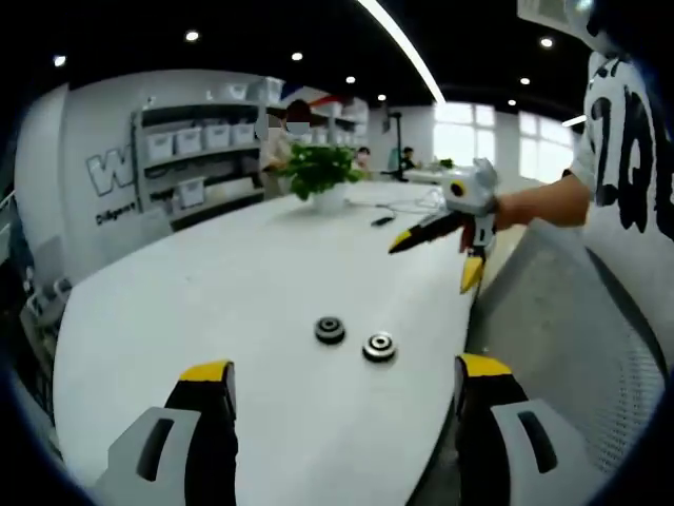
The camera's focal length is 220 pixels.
### farther from camera: pixel (288,336) or pixel (377,376)?
pixel (288,336)

### Which of the wheels at (329,330) or pixel (190,304) is the shorter distance from the camera?
the wheels at (329,330)

### In this photo, does pixel (220,120) lie less than 1100 millimetres from the point the shot was taken from? Return a boolean.
false

### Please report the distance between the lens and pixel (178,104). In millimeters, please. No need to be exact. Don't use digits.
one thousand two hundred sixty-eight millimetres

### Which is farther away in this picture, pixel (199,162) or pixel (370,424)?
pixel (199,162)

### Distance of the wheels at (329,330) relative to pixel (220,120)? In millimeters, please. No need to be exact. Don't use digits.
two thousand eight hundred eighty millimetres

